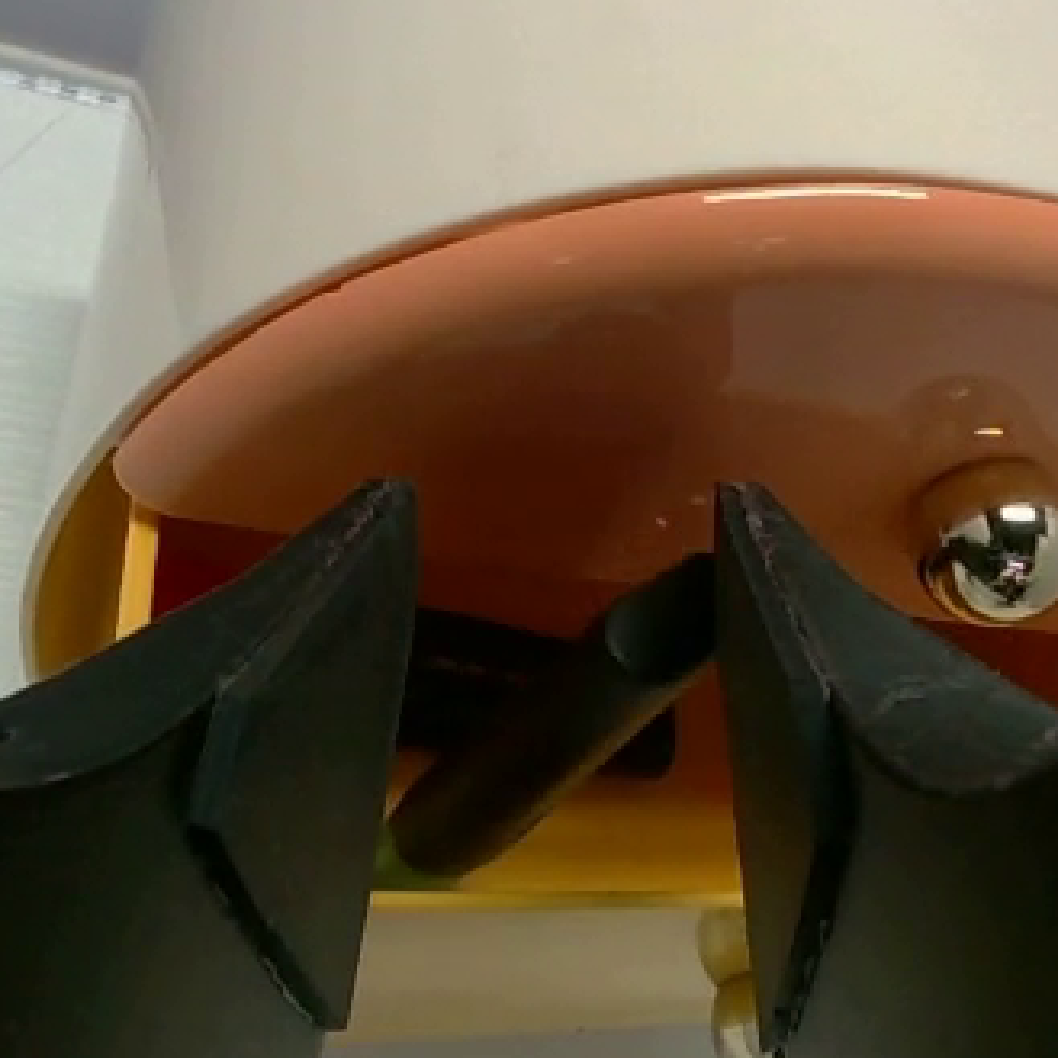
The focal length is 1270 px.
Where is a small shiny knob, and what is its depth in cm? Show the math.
Pixel: (1004, 561)
Endpoints: (1001, 464), (1001, 622)
Size in the image = 622 − 464 = 158 px
Actual size ≈ 2.1 cm
Distance from the camera = focal length × actual size / size in the image = 1270 × 2.1 / 158 = 16.9 cm
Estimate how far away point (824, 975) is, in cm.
9.1
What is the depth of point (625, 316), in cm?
13.9
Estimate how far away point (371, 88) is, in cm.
15.8
